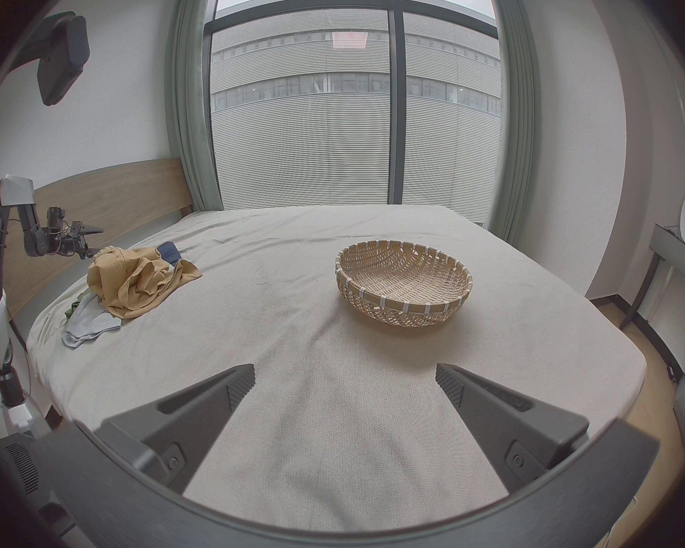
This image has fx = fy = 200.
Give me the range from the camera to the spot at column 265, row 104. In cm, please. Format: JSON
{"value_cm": 108.1}
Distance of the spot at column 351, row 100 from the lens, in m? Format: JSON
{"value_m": 1.090}
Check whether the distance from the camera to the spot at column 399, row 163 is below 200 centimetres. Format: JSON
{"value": true}
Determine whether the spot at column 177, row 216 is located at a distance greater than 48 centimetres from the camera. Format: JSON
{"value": true}
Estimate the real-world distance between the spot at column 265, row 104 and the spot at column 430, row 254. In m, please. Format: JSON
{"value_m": 1.543}
